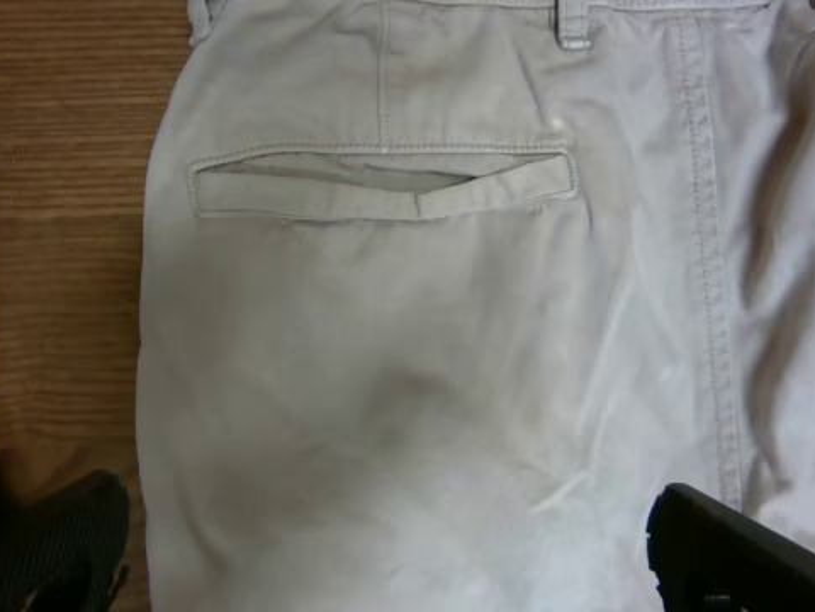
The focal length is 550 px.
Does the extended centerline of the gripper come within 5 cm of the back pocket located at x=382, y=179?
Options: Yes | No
Yes
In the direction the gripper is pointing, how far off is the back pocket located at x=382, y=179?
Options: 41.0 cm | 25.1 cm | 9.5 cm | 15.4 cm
15.4 cm
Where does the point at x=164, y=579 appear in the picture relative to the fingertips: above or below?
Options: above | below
below
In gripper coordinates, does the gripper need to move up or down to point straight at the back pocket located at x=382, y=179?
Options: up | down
up
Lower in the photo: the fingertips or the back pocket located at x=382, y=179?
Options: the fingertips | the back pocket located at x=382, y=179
the fingertips
